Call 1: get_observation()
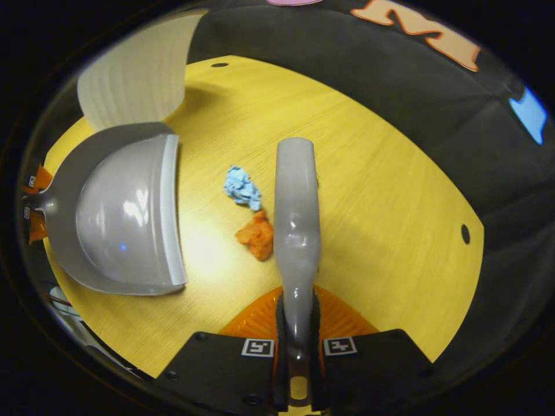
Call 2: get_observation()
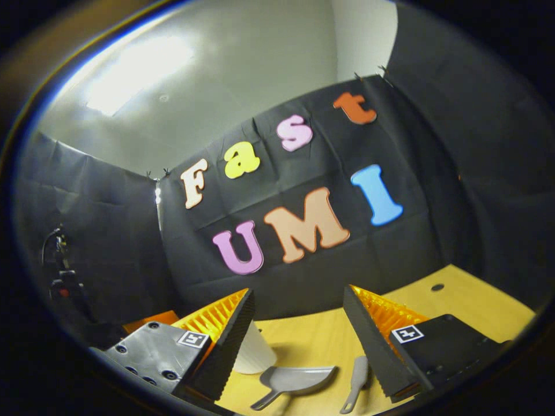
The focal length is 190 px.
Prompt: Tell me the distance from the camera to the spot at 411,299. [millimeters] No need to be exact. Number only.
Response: 475

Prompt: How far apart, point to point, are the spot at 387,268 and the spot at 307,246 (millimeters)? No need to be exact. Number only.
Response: 349

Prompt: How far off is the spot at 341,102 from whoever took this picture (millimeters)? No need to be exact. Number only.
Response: 855

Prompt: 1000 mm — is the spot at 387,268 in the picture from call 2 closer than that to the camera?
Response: yes

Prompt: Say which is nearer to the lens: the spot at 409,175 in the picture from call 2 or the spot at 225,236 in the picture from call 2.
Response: spot at 409,175 in the picture from call 2

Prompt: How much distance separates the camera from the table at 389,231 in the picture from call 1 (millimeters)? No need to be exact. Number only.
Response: 178

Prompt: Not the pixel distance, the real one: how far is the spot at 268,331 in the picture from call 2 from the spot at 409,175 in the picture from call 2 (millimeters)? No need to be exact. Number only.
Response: 980

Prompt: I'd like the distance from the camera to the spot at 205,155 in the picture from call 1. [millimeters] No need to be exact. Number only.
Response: 187

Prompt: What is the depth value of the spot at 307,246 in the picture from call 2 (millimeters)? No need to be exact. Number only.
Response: 776

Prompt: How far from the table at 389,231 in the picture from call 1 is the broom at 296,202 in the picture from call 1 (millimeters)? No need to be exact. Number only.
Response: 124

